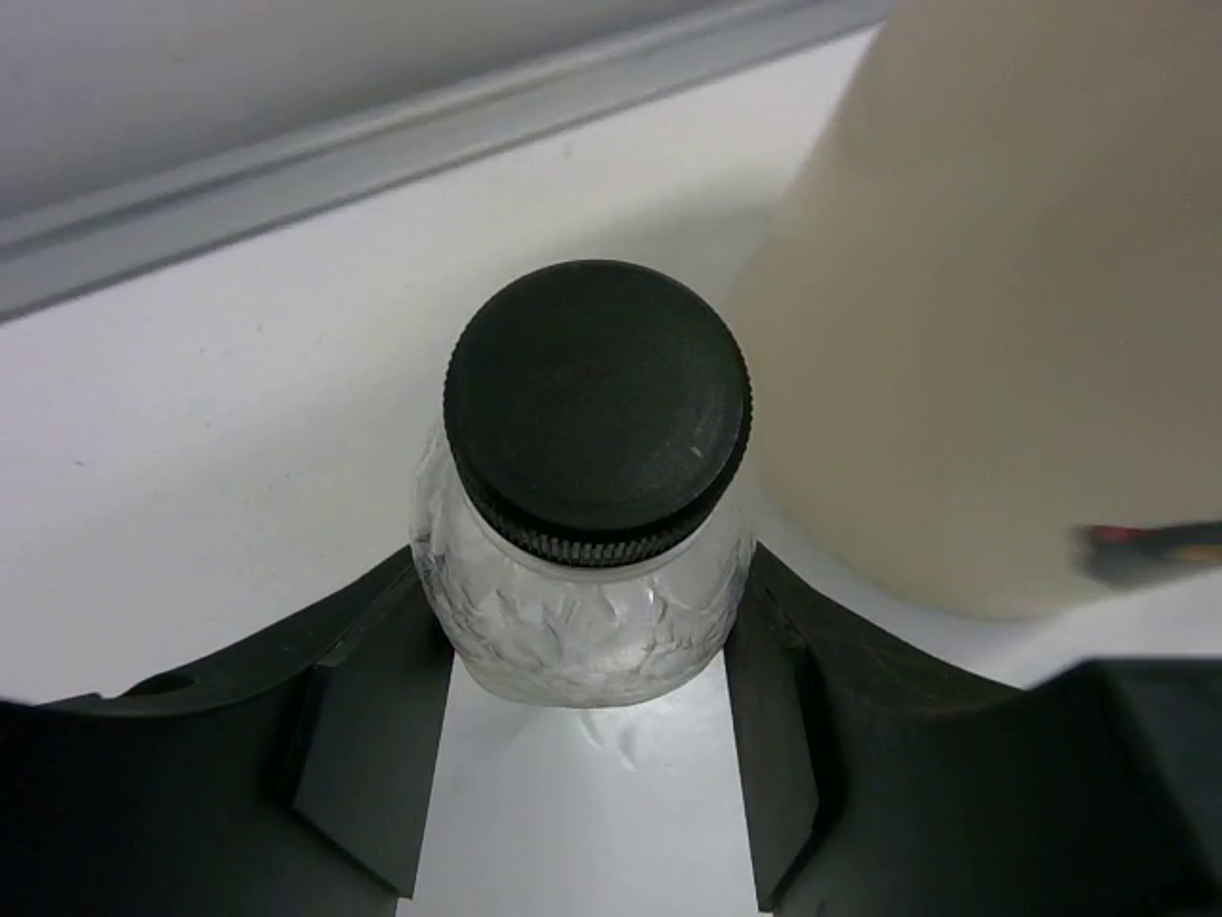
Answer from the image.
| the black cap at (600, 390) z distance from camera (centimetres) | 8 |
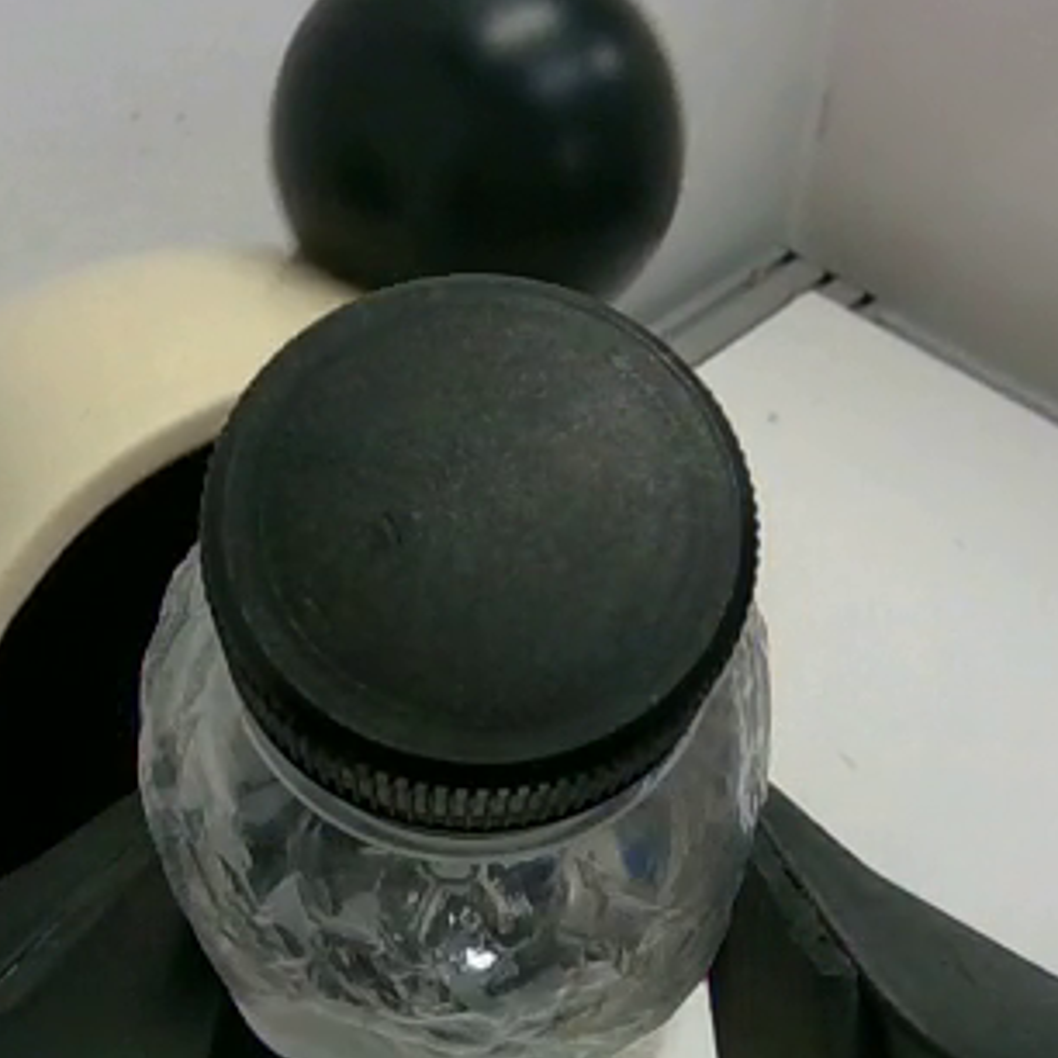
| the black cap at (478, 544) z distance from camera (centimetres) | 8 |
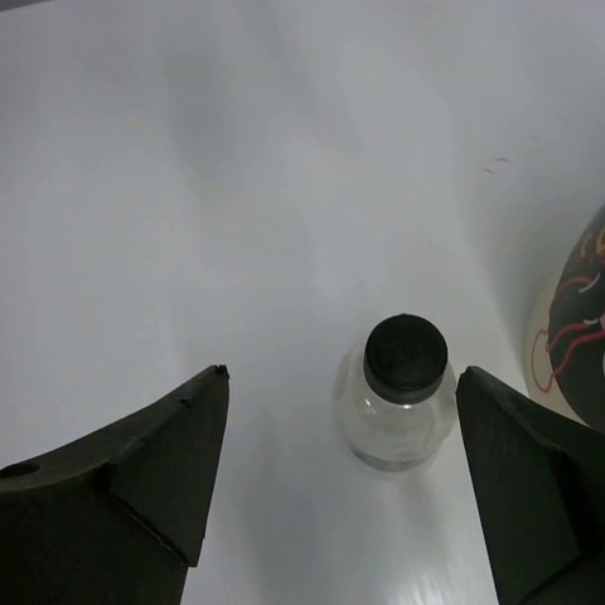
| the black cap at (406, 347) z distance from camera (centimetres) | 18 |
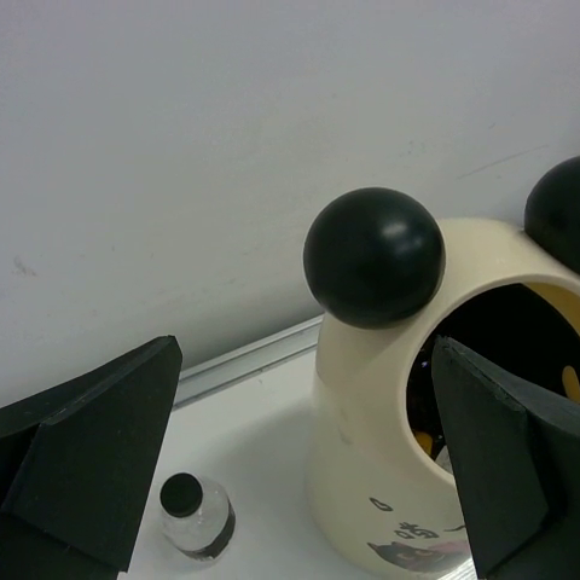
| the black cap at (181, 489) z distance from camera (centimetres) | 37 |
